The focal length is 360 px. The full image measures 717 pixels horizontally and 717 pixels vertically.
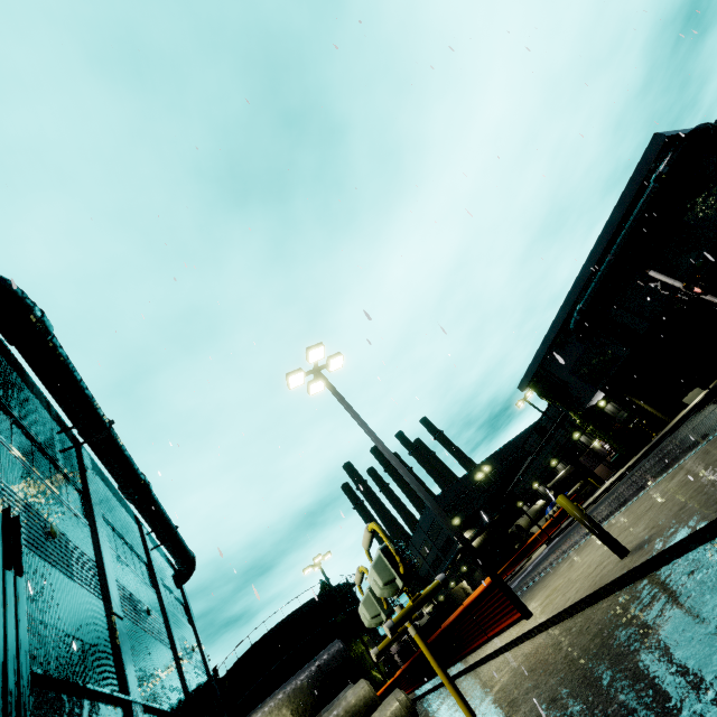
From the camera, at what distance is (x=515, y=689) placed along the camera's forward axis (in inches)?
217

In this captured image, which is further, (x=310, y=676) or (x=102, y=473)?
(x=102, y=473)

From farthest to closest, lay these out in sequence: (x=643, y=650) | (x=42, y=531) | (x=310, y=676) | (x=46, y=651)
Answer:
(x=310, y=676)
(x=42, y=531)
(x=46, y=651)
(x=643, y=650)

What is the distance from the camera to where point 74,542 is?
1133cm

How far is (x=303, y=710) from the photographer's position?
13.7 metres

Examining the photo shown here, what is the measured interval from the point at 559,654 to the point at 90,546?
14.4 meters

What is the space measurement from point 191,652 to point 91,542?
12.4 metres

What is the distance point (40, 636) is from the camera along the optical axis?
25.0 ft

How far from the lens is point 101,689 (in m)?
8.54

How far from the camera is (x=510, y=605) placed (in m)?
9.29

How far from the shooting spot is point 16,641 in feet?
2.96

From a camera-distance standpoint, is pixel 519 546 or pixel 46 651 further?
pixel 519 546

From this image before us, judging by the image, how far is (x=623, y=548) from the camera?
579 cm

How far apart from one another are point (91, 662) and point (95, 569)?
3.55 metres

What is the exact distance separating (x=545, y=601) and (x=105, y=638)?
1241 cm

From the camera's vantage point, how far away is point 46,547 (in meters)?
9.48

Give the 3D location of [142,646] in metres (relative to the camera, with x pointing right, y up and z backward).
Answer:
(-8.04, -10.76, -13.37)

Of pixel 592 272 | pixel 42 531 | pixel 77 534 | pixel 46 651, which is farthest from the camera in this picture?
pixel 592 272

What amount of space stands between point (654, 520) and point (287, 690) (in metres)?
15.5

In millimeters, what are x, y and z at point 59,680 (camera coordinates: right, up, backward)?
(-5973, -6443, -7172)

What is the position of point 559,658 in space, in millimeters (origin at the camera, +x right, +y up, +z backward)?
(2816, -4196, -5020)

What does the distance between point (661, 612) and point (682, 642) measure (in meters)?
0.90
